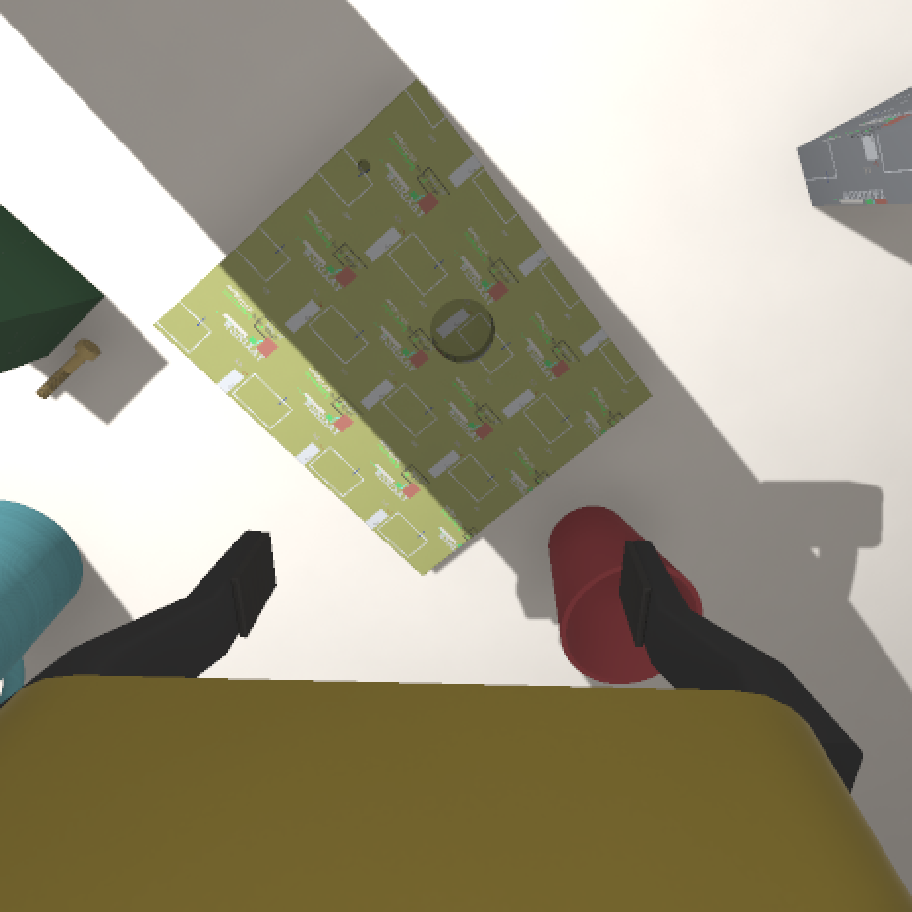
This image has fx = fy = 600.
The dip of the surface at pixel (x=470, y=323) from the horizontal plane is 0 degrees.
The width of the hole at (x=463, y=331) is 3.5 centimeters.
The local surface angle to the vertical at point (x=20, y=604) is 1 degree.
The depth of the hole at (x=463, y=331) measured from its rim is 1.8 centimeters.
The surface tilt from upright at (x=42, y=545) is 1 degree.
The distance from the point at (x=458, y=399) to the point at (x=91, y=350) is 19.4 centimeters.
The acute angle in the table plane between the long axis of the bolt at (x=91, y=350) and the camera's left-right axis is 41 degrees.
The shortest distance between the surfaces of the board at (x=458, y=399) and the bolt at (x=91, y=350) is 3.9 centimeters.
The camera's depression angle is 68 degrees.
